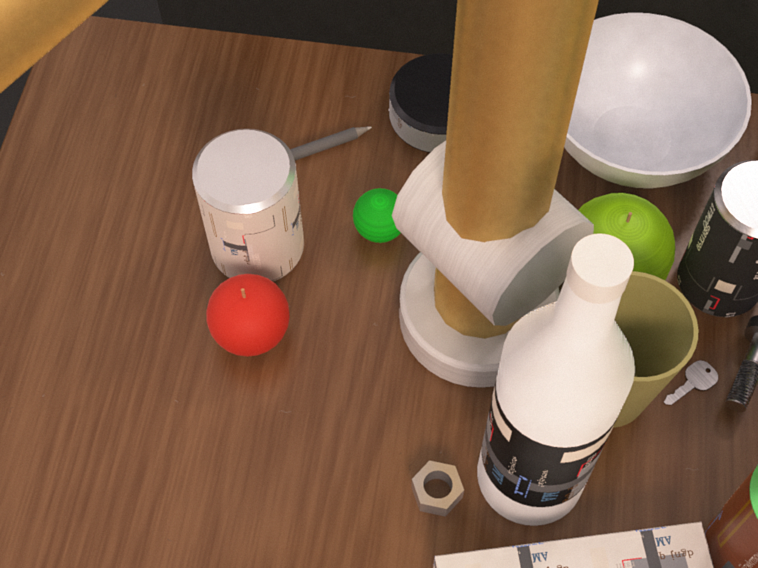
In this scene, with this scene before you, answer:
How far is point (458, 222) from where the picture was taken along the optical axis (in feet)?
2.333

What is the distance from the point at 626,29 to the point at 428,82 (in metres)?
0.172

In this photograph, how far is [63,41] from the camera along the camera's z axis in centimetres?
101.1

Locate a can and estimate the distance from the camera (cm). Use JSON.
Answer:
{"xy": [249, 203], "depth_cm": 79.4}

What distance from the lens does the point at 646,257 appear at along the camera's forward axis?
2.693 ft

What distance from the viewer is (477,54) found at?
57.3 centimetres

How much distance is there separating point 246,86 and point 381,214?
0.200 metres

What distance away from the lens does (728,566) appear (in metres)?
0.744

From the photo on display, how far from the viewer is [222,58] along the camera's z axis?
1.001m

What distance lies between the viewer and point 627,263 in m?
0.549

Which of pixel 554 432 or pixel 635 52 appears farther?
pixel 635 52

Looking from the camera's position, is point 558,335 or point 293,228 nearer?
point 558,335

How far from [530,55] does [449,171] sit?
137mm

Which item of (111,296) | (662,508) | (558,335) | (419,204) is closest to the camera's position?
(558,335)

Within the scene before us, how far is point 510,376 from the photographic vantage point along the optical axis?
0.641 m

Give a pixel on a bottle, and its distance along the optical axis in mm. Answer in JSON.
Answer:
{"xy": [559, 390], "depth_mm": 619}

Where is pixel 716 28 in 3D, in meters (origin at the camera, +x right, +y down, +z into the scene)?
(0.377, -0.286, 1.270)

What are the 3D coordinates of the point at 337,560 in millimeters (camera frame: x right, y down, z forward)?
(-29, 191, 782)

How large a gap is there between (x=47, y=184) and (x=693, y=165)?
1.735 feet
